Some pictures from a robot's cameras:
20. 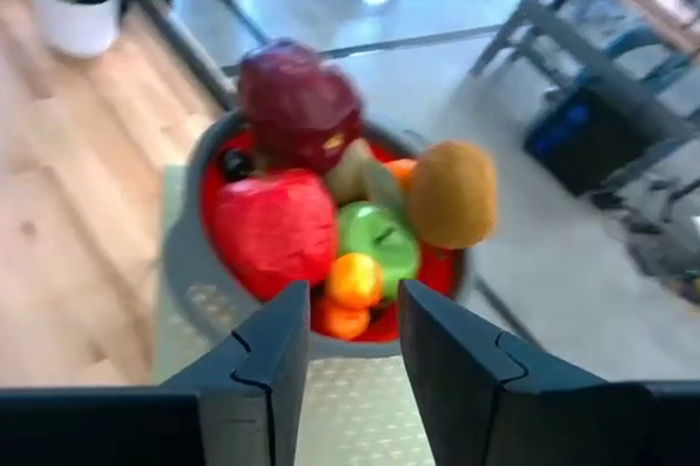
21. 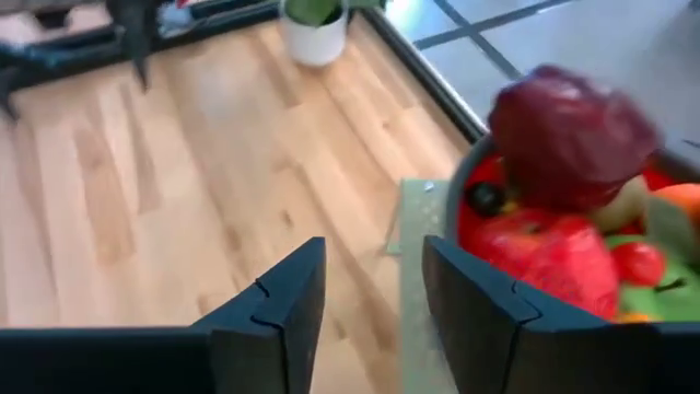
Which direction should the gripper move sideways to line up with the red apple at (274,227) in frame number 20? Left.
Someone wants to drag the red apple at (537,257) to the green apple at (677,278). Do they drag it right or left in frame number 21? Right.
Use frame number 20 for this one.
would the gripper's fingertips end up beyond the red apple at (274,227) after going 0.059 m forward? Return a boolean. False
